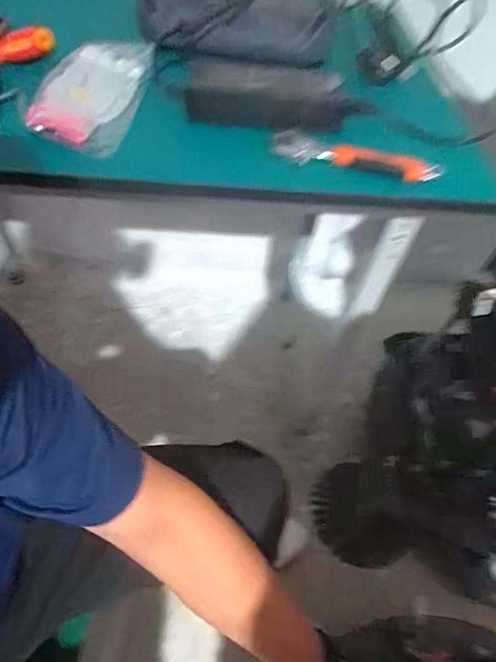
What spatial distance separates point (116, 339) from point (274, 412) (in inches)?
18.78

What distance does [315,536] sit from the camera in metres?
0.946

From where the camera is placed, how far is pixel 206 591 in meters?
0.383

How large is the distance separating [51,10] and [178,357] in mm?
785

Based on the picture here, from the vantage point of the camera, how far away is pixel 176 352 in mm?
1186

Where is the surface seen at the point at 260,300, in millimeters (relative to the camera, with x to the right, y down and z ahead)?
(38, -92, 1320)

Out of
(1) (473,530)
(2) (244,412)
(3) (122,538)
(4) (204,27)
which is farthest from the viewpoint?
(2) (244,412)

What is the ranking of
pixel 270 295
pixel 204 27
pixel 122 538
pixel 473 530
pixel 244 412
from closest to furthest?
1. pixel 122 538
2. pixel 204 27
3. pixel 473 530
4. pixel 244 412
5. pixel 270 295

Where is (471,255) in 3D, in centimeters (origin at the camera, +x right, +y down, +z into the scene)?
(64.9, -21.9, 128.1)

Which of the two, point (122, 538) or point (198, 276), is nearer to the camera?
point (122, 538)

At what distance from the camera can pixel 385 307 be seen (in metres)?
1.364

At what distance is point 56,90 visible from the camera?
0.512 metres

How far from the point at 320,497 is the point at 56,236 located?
0.990m

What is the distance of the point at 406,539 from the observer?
91.0cm

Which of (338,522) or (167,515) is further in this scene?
(338,522)

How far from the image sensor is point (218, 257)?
1316mm

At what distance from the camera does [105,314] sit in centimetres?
120.8

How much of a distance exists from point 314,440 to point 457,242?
70.7cm

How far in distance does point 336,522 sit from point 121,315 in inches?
29.78

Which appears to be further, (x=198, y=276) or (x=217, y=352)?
(x=198, y=276)

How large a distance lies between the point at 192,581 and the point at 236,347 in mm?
856

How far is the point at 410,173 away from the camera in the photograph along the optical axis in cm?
47.6

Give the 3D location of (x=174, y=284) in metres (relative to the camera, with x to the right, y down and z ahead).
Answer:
(-0.226, -0.143, 1.333)
